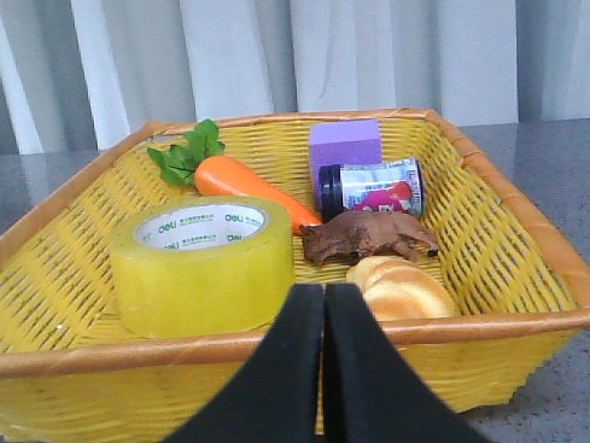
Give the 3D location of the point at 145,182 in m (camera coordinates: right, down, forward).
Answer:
(-0.124, -0.032, 0.501)

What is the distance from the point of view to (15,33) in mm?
708

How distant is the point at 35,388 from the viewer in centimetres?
22.7

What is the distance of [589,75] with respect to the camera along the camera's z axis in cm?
68.5

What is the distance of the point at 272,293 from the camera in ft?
1.128

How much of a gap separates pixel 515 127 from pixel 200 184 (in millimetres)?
406

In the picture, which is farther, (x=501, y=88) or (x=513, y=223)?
(x=501, y=88)

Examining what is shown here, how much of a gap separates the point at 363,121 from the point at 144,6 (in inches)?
13.76

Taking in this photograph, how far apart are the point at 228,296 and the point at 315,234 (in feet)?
0.350

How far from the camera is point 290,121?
0.559 meters

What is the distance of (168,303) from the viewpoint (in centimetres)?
32.4

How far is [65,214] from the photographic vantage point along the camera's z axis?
379mm

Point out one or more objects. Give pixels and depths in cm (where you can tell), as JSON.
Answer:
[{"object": "carrot", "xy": [244, 187]}, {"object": "yellow tray", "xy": [520, 238], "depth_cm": 30.2}, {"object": "tape", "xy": [200, 263], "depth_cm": 31.7}]

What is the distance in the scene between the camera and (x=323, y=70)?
70.2cm

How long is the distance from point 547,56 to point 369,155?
1.194ft

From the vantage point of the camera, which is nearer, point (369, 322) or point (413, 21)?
point (369, 322)

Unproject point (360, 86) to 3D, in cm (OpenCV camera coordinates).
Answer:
(7.9, -16.5, 71.3)

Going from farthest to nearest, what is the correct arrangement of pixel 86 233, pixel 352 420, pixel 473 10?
pixel 473 10 > pixel 86 233 > pixel 352 420
